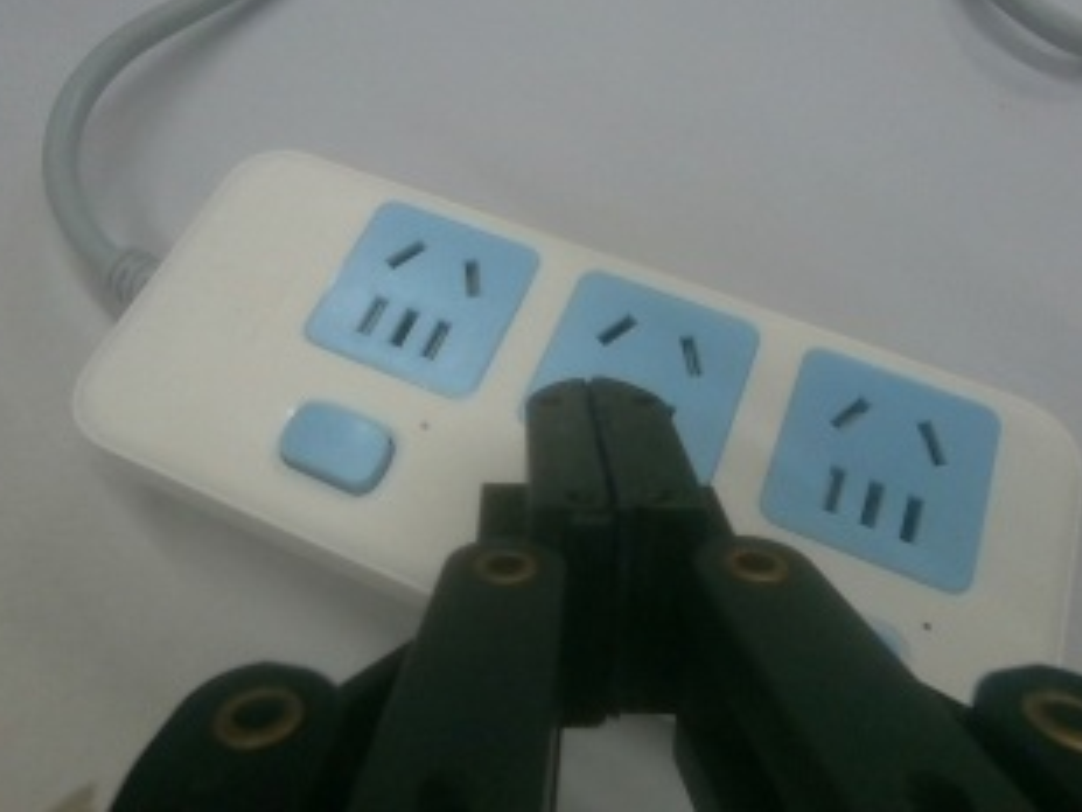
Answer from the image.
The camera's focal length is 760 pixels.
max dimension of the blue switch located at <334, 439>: 1.9 cm.
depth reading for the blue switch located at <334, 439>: 12.7 cm.
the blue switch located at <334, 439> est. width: 1.2 cm.
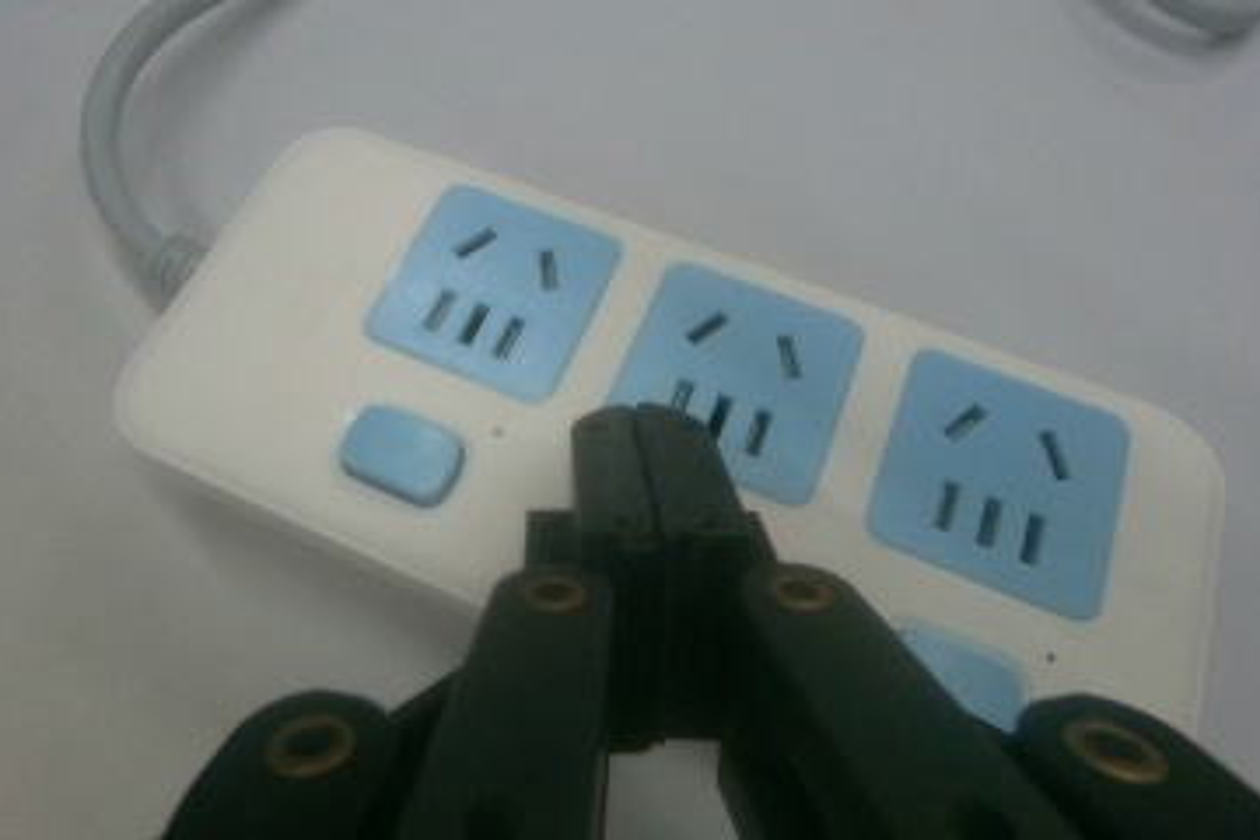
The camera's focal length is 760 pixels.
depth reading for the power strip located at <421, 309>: 12.7 cm.
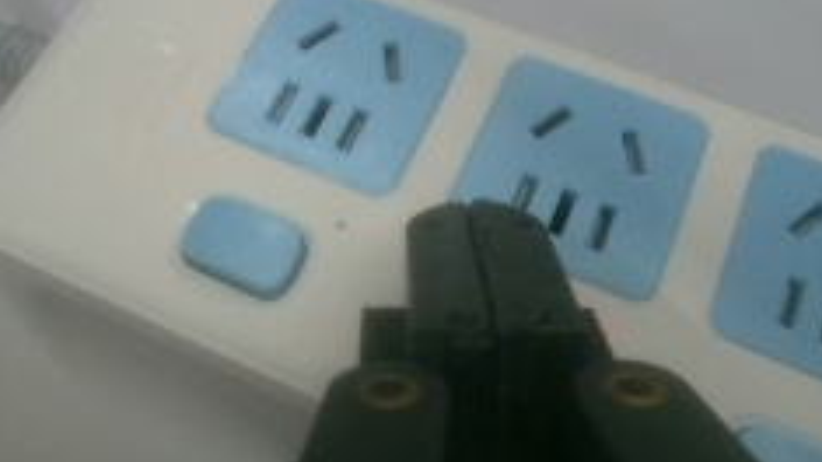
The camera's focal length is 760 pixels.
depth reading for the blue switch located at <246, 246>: 11.5 cm.
